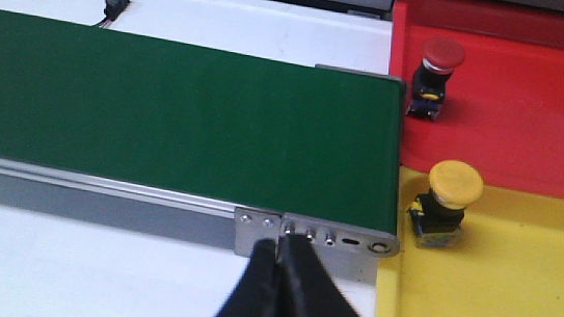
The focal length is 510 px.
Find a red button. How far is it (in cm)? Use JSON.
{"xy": [441, 51], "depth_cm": 44.9}
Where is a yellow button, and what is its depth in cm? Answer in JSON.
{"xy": [458, 186], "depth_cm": 36.0}
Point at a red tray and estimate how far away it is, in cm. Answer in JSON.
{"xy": [527, 115], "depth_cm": 51.0}
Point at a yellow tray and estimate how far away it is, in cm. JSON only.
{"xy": [502, 315], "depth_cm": 38.0}
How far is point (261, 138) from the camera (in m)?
0.39
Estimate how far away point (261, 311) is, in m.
0.08
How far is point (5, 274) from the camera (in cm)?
38.2
